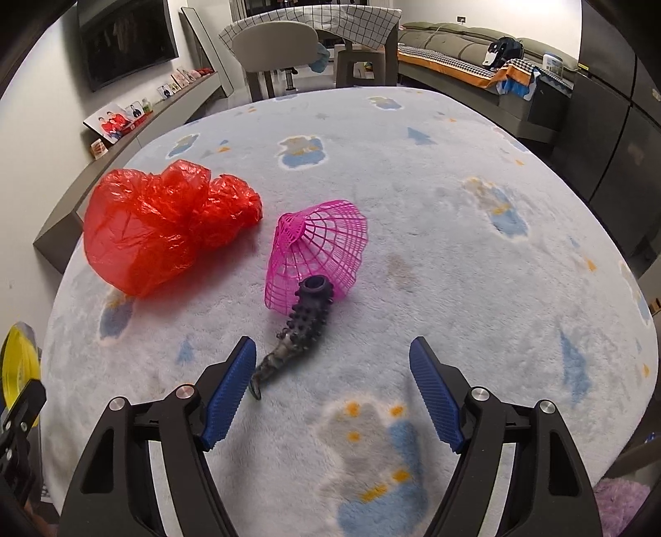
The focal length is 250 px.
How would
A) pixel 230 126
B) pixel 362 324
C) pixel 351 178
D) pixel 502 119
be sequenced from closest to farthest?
pixel 362 324
pixel 351 178
pixel 230 126
pixel 502 119

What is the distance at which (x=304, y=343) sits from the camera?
129 mm

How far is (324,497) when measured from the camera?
9.1cm

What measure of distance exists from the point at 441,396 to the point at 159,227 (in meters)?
0.183

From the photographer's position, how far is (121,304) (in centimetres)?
16.0

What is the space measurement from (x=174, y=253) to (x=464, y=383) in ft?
0.571

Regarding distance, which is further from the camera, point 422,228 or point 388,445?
point 422,228

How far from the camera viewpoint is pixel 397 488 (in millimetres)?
91

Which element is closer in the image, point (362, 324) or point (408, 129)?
point (362, 324)

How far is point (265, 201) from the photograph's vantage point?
212mm

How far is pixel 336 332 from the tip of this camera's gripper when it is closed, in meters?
0.015

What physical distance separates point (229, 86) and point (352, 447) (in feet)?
11.931

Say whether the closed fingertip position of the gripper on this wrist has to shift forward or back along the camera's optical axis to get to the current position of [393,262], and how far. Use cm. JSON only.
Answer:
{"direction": "forward", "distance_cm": 3.7}

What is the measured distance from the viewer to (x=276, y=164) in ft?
0.811

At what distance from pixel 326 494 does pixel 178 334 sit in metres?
0.131

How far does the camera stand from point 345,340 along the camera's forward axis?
0.453ft

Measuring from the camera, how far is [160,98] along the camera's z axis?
1163 mm

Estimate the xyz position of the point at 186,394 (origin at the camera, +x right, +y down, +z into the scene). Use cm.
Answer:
(-4.9, 3.8, 6.9)

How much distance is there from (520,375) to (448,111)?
1.441ft

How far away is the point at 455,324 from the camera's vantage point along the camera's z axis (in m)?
0.137

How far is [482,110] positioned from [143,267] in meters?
1.883

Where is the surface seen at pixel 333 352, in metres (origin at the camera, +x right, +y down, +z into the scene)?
(0.001, 0.038, 0.135)

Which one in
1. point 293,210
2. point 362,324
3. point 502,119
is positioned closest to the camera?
point 362,324

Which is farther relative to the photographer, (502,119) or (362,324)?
(502,119)

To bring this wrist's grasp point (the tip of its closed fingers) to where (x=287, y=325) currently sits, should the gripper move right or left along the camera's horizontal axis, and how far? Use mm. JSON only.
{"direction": "left", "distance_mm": 25}

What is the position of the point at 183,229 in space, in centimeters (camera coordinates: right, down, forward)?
(-9.8, -3.5, 14.5)

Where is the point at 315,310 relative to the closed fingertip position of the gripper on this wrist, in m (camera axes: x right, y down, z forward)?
(-0.010, -0.021, 0.006)
